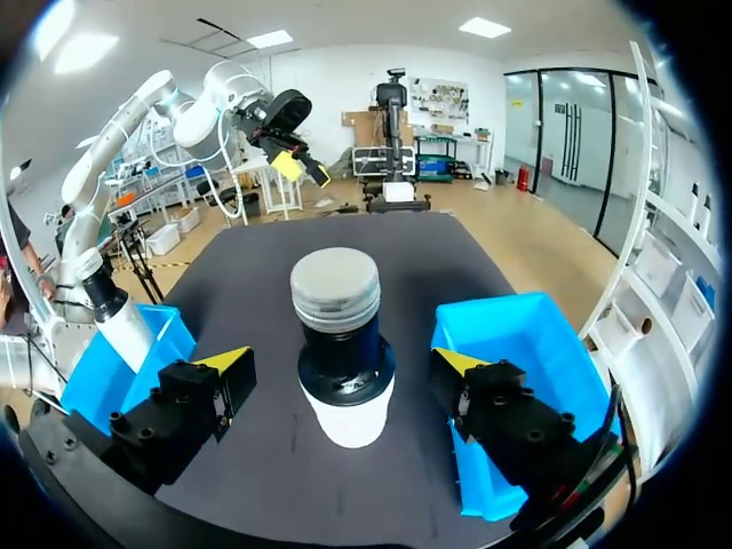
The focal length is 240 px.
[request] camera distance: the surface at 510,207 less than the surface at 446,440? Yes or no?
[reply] no
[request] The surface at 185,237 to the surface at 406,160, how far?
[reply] 3.23 meters
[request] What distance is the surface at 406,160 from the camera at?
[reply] 3.29 meters
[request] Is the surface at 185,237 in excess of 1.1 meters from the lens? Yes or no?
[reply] yes
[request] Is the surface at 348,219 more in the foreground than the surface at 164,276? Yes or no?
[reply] yes
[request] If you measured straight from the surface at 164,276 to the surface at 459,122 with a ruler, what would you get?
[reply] 4.98 meters
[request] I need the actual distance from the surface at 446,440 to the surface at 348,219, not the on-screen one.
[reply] 0.55 meters
